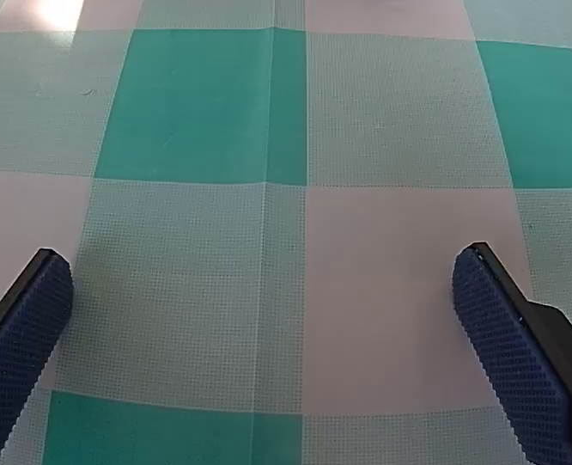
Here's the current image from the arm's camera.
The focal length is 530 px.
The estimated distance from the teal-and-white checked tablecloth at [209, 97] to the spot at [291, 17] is 4.2 centimetres.
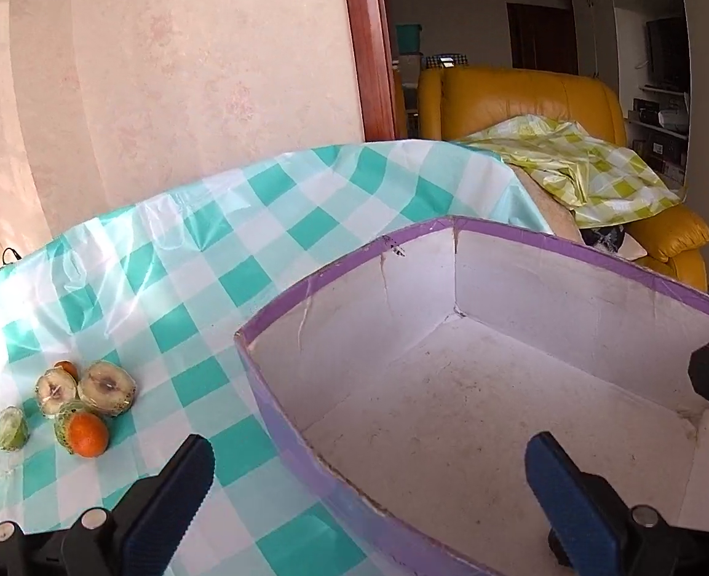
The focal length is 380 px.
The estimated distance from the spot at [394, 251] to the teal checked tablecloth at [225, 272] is 26.2 centimetres.
